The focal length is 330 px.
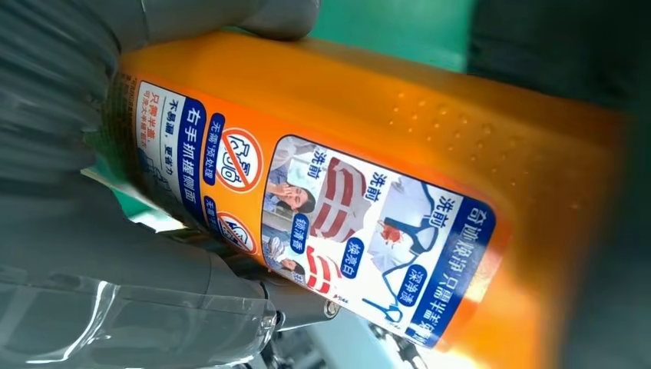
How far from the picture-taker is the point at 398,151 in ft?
0.244

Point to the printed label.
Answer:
(322,223)

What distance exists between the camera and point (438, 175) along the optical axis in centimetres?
7.1
